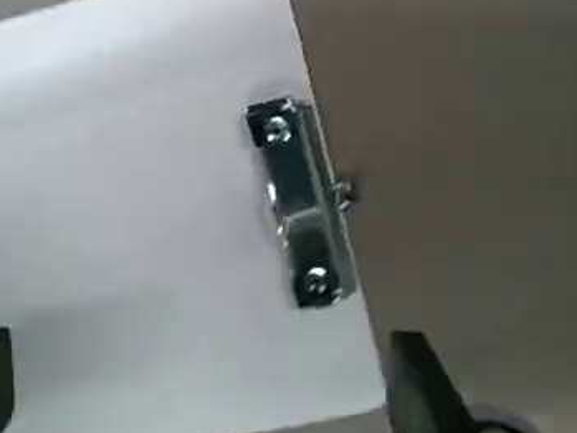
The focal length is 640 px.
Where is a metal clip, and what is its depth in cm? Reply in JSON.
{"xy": [311, 199], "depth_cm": 27.9}
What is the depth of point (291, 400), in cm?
31.4
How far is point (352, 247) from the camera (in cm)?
29.2
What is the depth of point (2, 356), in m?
0.138
